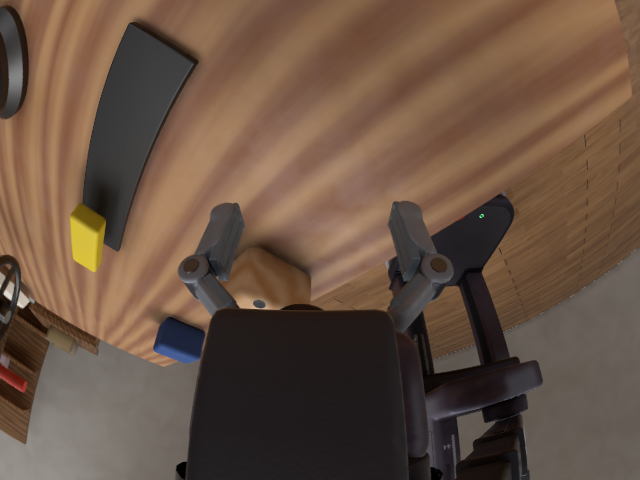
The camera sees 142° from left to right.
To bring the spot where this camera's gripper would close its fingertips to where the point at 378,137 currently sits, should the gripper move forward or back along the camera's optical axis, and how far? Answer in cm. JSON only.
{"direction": "forward", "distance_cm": 4.4}

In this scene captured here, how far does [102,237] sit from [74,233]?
3.0 centimetres

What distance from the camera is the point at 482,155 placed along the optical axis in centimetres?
16.6

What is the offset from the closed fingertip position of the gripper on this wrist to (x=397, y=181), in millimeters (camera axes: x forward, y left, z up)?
(70, -62, 32)

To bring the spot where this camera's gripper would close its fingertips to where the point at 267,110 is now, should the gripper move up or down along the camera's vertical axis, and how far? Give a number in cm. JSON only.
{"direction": "up", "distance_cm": 7.0}

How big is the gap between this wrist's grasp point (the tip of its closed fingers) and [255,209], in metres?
0.107

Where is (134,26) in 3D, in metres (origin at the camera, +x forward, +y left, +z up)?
(0.088, 0.113, 0.130)

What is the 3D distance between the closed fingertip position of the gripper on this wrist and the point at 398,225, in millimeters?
39

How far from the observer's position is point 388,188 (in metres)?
0.195

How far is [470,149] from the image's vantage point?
0.164 meters

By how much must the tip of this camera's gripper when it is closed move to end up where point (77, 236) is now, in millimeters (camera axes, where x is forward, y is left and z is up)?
(45, 224, -10)

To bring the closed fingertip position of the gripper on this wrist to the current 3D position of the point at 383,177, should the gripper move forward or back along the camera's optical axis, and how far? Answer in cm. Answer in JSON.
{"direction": "forward", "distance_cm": 6.8}

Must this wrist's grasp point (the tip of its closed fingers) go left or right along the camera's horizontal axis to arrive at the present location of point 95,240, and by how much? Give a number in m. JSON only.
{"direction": "left", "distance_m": 0.199}

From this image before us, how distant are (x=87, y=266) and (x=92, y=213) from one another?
0.083 meters

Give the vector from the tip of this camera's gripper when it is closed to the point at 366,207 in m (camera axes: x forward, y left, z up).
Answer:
(0.090, -0.041, 0.014)

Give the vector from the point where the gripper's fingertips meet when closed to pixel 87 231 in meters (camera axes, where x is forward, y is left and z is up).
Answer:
(0.040, 0.200, -0.006)

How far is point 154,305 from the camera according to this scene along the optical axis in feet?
1.194

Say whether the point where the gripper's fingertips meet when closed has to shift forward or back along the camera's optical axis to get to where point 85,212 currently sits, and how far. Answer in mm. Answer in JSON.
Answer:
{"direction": "forward", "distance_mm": 40}

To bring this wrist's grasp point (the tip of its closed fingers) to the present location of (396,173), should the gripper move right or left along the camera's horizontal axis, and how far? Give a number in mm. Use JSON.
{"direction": "right", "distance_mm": 60}

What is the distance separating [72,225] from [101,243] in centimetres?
3.9
